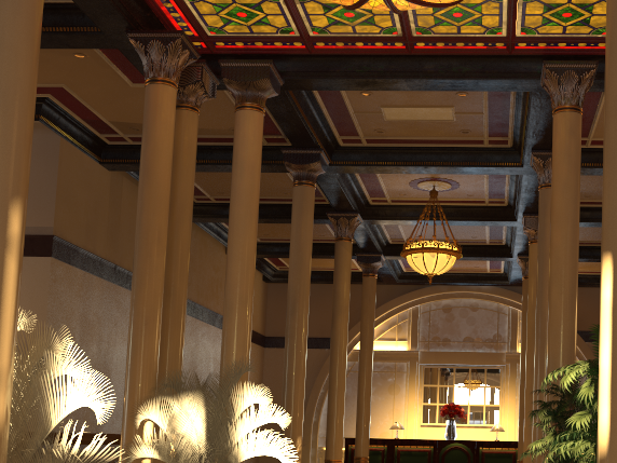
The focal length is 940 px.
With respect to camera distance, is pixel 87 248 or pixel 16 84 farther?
pixel 87 248

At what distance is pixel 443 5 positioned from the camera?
32.9 feet

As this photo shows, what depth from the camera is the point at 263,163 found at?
16.4m

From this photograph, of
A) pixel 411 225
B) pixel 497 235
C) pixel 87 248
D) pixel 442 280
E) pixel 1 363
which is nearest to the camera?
pixel 1 363

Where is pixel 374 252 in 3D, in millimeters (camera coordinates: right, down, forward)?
(1628, 502, 22999)

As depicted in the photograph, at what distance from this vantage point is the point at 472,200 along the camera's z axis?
61.8 ft

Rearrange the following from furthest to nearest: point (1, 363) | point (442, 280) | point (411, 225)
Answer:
point (442, 280)
point (411, 225)
point (1, 363)

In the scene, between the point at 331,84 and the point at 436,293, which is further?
the point at 436,293

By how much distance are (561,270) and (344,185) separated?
7163 mm

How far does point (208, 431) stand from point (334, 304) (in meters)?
8.27

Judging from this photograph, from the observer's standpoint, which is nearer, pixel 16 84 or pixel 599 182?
pixel 16 84

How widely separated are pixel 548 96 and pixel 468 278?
1464cm

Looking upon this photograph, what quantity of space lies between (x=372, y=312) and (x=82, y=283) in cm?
863

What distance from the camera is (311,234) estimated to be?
1527 cm

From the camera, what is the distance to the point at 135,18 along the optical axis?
37.4ft

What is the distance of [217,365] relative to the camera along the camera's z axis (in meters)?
23.5

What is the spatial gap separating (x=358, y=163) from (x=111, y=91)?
4.09 meters

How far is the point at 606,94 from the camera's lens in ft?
18.6

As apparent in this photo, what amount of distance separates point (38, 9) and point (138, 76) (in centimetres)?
724

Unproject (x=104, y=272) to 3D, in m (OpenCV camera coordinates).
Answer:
(-3.48, 0.76, 17.05)

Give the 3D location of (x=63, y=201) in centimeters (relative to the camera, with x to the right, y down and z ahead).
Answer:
(-378, -42, 1564)

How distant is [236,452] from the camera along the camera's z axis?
1091 cm

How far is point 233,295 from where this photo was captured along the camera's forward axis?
11.6 meters
